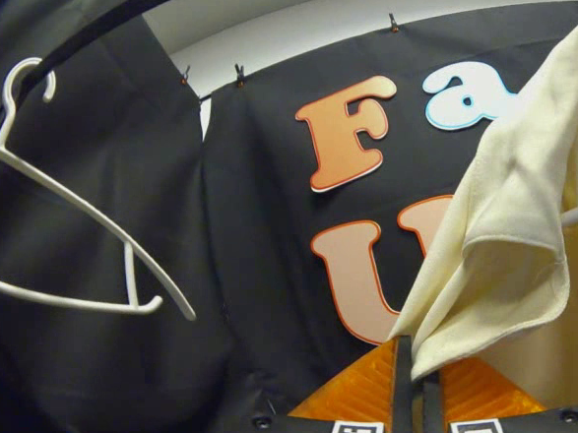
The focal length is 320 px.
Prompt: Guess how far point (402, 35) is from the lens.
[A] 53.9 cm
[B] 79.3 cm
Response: [B]

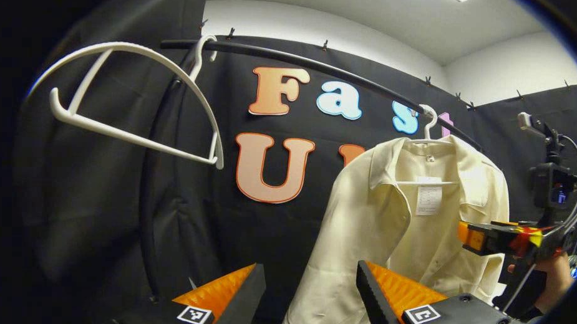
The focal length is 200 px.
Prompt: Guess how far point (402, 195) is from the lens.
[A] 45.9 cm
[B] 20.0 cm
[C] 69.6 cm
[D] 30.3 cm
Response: [D]

